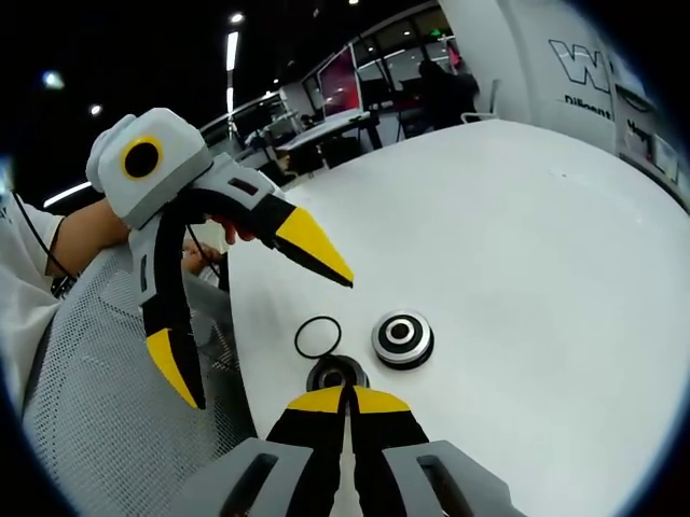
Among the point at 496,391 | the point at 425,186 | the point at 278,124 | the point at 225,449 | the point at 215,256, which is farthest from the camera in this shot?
the point at 278,124

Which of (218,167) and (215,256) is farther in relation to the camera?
(215,256)

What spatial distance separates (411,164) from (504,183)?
211 mm

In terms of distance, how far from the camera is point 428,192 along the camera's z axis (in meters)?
0.32

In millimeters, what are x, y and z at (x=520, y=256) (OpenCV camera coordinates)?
(170, -17, 178)

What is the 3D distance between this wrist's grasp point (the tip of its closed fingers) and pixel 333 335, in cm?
6.6

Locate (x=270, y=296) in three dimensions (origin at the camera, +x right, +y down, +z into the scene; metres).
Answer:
(-0.090, 0.026, 0.252)

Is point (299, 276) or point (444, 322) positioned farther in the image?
point (299, 276)

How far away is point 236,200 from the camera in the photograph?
4.69 inches

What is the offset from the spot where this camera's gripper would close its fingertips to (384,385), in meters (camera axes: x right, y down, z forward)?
(0.021, 0.015, 0.018)

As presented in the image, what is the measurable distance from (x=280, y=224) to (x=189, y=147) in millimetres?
82

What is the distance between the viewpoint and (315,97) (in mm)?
3717

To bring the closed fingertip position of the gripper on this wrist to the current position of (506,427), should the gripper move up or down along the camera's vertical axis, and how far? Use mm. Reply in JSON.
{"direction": "down", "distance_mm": 33}

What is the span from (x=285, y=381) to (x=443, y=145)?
0.61 metres

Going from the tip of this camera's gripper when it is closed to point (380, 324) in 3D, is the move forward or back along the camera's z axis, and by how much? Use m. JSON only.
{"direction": "forward", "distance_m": 0.036}

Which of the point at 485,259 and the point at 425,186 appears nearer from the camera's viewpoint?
the point at 485,259

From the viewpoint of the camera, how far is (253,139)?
2741 millimetres

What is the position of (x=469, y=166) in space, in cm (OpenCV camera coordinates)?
(23.3, -20.7, 35.8)

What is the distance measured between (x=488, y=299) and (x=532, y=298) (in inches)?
1.64

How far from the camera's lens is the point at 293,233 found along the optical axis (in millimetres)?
114

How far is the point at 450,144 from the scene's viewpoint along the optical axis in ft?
1.59

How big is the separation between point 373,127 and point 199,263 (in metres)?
0.76

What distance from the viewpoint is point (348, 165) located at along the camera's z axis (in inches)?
21.83

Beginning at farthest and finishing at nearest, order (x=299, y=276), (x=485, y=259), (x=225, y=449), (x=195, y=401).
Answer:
(x=299, y=276), (x=485, y=259), (x=225, y=449), (x=195, y=401)

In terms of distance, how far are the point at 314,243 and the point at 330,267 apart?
15 millimetres

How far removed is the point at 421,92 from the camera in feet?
4.79

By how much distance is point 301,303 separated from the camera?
0.23 meters
